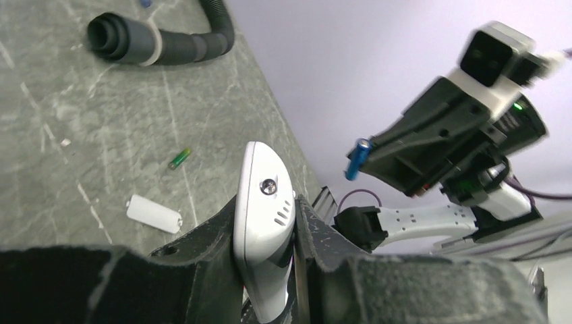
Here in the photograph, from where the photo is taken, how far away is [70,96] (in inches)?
11.49

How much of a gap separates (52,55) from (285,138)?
51.6 cm

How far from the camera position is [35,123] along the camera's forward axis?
25.3 cm

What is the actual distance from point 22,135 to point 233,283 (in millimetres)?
258

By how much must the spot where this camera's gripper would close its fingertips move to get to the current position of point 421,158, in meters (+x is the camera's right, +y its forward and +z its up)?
(0.128, 0.111, 0.022)

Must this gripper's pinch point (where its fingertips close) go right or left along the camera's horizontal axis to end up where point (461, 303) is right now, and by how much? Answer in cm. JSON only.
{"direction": "right", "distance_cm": 2.5}

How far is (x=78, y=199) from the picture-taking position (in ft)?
0.85

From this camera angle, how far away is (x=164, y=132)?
38.5 centimetres

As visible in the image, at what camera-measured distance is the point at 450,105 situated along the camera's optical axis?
0.824 ft

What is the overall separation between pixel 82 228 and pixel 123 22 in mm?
226

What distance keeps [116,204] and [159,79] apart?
21.0 cm

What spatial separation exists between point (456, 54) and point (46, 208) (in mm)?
787

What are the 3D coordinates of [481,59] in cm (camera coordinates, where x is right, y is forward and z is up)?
(17.1, 25.1, 9.1)

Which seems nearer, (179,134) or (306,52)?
(179,134)

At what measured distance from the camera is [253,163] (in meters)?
0.10

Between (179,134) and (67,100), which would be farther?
(179,134)

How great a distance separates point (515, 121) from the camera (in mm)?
290

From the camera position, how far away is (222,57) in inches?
24.62

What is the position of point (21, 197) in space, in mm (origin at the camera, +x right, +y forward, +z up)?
(-204, 223, -26)

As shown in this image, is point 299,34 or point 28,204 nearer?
point 28,204

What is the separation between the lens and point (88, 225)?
10.08 inches

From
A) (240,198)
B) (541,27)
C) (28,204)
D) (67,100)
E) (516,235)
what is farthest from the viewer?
(516,235)

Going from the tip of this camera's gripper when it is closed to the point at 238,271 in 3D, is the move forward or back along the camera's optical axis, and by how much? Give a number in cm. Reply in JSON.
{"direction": "back", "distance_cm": 4.9}

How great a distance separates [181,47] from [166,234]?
267 mm

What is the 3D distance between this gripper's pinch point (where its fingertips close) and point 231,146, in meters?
0.38

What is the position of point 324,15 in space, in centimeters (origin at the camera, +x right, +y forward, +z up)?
(10.1, 74.3, 37.9)

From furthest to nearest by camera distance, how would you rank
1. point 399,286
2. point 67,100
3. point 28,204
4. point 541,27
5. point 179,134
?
point 541,27, point 179,134, point 67,100, point 28,204, point 399,286
